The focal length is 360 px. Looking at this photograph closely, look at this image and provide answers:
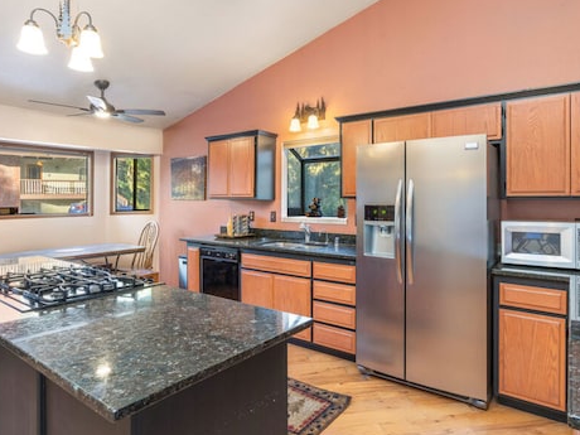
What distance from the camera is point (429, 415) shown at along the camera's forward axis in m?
2.35

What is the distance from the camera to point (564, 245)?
2.26 meters

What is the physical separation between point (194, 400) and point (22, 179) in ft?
16.6

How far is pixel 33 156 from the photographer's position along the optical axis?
16.3 ft

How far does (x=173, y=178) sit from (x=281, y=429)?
4.70 m

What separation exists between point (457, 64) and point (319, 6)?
1.43 m

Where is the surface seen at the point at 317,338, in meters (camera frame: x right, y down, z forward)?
(0.26, 1.11, 3.34)

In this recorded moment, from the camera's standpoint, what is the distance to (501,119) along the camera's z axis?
254 centimetres

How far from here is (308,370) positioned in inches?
119

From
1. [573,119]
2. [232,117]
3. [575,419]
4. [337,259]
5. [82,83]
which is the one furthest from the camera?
[232,117]

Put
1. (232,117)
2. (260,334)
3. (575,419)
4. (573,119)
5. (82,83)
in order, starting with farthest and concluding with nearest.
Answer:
(232,117)
(82,83)
(573,119)
(260,334)
(575,419)

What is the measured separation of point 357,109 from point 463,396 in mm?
2695

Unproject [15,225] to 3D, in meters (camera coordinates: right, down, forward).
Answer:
(-3.47, 0.09, 4.74)

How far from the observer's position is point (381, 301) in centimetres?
278

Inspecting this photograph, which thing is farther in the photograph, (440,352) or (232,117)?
(232,117)

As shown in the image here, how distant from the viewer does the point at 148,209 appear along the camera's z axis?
19.2 ft

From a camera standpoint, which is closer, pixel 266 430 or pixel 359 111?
pixel 266 430

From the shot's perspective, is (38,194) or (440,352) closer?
(440,352)

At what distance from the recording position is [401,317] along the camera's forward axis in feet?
8.79

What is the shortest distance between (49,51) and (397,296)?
3801mm

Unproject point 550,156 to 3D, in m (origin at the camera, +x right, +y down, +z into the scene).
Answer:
(1.78, -0.41, 2.37)

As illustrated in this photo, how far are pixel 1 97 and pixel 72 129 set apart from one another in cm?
82

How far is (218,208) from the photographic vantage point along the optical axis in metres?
5.01
